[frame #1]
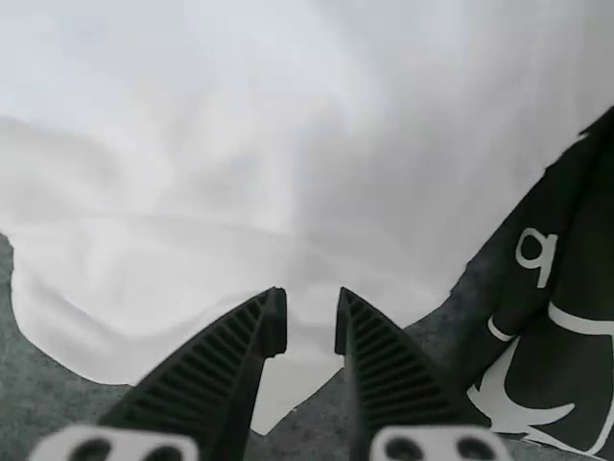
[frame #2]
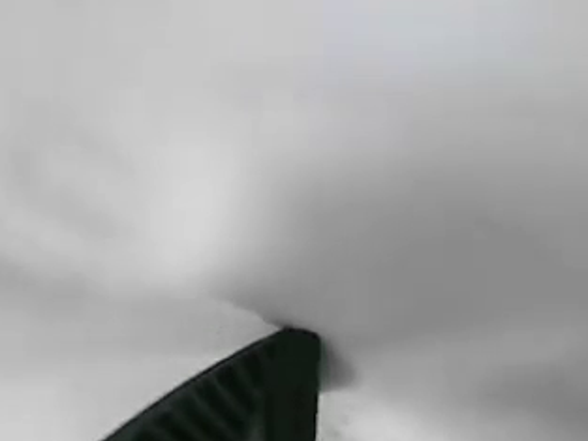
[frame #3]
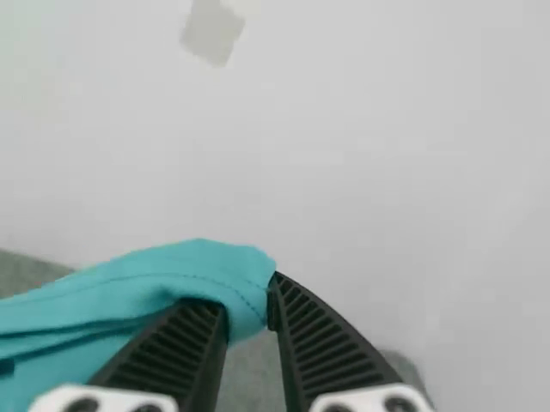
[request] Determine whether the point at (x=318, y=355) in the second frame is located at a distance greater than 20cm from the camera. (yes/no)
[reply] No.
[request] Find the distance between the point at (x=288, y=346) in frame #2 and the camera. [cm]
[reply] Looks like 12.3cm.
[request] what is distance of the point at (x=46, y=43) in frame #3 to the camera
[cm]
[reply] Somewhere near 41.6cm.
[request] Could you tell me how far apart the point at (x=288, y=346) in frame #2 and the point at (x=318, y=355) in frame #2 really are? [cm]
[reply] I get 0.5cm.
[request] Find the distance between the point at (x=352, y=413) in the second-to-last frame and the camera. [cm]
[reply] The point at (x=352, y=413) in the second-to-last frame sits about 13.8cm away.
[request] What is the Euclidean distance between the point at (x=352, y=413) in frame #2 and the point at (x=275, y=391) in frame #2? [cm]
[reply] Close to 2.6cm.
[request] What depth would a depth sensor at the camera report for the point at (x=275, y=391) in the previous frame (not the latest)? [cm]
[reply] Roughly 11.7cm.
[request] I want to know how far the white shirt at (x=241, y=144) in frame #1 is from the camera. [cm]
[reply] About 13.0cm from the camera.
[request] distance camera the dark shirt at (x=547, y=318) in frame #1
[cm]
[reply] Somewhere near 13.3cm.
